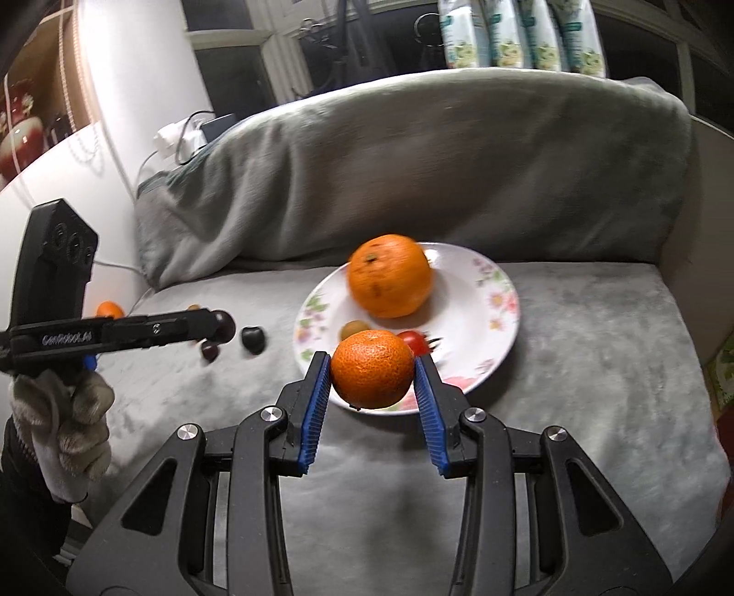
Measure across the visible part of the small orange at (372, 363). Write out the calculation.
Actual size ≈ 3.4 cm
Endpoints: (372, 329), (372, 408)
Size in the image = 408 - 329 = 79 px
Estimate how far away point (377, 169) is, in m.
0.251
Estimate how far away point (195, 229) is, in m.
0.389
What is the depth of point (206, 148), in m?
0.292
